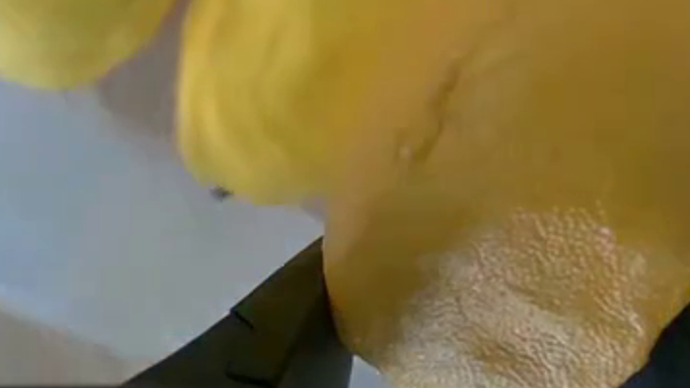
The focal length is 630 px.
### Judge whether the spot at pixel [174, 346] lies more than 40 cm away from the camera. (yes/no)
No

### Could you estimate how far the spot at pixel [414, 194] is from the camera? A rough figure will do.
7 cm

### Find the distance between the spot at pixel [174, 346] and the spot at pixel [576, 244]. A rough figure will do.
13 cm

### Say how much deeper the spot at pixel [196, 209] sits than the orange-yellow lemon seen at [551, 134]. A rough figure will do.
9 cm

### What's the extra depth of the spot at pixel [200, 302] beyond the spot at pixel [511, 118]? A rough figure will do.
10 cm

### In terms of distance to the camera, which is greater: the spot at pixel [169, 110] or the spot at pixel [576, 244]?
The spot at pixel [169, 110]

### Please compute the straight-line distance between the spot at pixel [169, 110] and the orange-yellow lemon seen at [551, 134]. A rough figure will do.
10 cm

